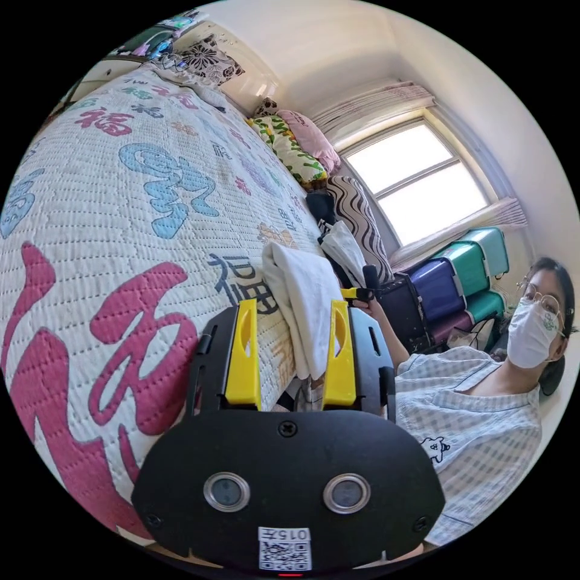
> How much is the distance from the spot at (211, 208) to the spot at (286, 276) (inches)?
6 in
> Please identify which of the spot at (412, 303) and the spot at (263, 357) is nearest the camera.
the spot at (263, 357)
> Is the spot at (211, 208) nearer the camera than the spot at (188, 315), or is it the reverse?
the spot at (188, 315)
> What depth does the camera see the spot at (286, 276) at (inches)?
9 in
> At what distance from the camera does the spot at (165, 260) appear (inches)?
5 in
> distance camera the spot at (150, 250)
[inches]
4 in
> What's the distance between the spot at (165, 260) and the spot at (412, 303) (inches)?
54 in
